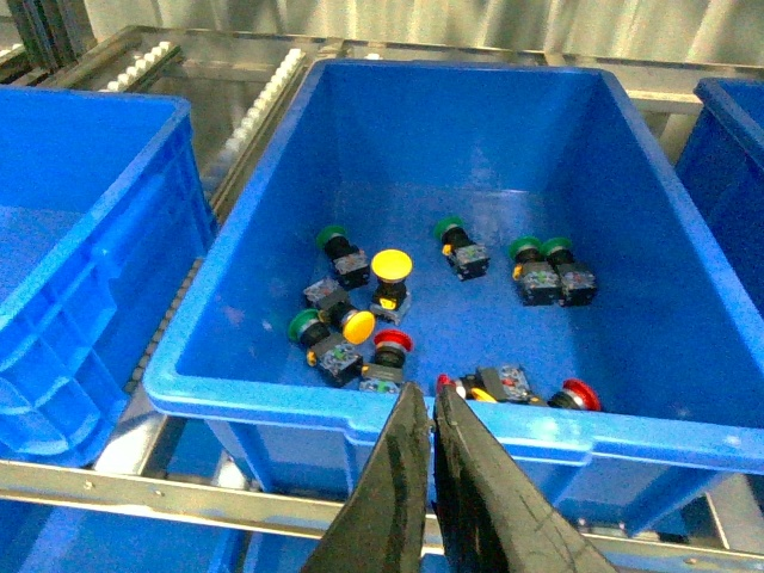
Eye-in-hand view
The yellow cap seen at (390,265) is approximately 4.3 cm in width.
